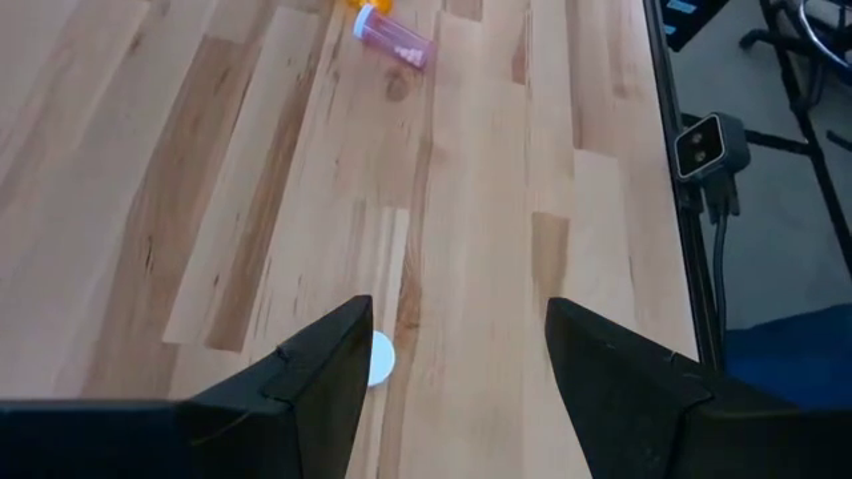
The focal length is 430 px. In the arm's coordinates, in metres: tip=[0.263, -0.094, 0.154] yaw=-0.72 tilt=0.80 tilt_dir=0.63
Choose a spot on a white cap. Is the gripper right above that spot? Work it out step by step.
White cap: pixel (382, 357)
Where the gripper would land: (384, 387)
Error right in the picture: about -0.009 m
Error up in the picture: about 0.007 m
Picture right, in the arm's axes = (cos(yaw), sin(yaw)) = (cos(-0.72), sin(-0.72)) = (0.752, -0.659)
Picture up, in the arm's axes = (-sin(yaw), cos(yaw)) = (0.659, 0.752)
Move = error right * picture right + error up * picture up = -0.009 * (0.752, -0.659) + 0.007 * (0.659, 0.752) = (-0.002, 0.011) m
New position = tip + move = (0.263, -0.094) + (-0.002, 0.011) = (0.261, -0.083) m
Distance to move = sqrt((-0.002)^2 + 0.011^2) = 0.011 m
Lined up (within 0.02 m)? 0.011 < 0.02, so yes
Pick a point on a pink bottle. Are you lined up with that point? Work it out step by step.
Pink bottle: pixel (382, 33)
Where the gripper would land: (384, 387)
Error right in the picture: about -0.016 m
Error up in the picture: about 0.281 m
Picture right, in the arm's axes = (cos(yaw), sin(yaw)) = (cos(-0.72), sin(-0.72)) = (0.752, -0.659)
Picture up, in the arm's axes = (-sin(yaw), cos(yaw)) = (0.659, 0.752)
Move = error right * picture right + error up * picture up = -0.016 * (0.752, -0.659) + 0.281 * (0.659, 0.752) = (0.173, 0.222) m
New position = tip + move = (0.263, -0.094) + (0.173, 0.222) = (0.436, 0.128) m
Distance to move = sqrt(0.173^2 + 0.222^2) = 0.281 m
Lined up (within 0.02 m)? 0.281 >= 0.02, so no
